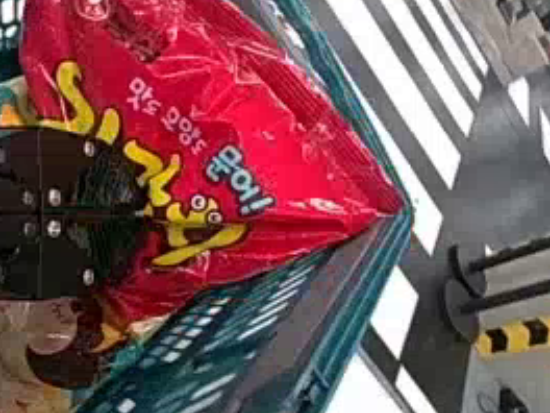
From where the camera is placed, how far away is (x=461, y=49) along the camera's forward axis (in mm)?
4683

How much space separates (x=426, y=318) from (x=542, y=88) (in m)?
8.081

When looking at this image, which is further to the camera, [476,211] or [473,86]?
[473,86]

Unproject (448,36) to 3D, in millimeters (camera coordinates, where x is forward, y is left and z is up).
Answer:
(4492, -1743, 1704)

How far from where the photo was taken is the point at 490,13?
6.259m

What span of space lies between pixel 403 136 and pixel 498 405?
1514 millimetres

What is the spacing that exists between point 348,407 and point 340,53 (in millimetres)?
2360

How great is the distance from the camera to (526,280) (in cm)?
247.6

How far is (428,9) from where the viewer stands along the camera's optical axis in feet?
14.133

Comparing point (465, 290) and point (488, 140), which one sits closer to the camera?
point (465, 290)

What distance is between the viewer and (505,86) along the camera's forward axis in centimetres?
569.1

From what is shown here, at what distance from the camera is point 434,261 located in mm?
2307

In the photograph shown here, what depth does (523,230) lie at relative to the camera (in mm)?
3725

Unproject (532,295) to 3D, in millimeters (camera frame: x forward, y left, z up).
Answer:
(1993, -1159, -400)

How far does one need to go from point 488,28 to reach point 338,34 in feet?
14.259

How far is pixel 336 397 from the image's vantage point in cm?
35.1

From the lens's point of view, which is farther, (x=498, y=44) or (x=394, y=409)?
(x=498, y=44)
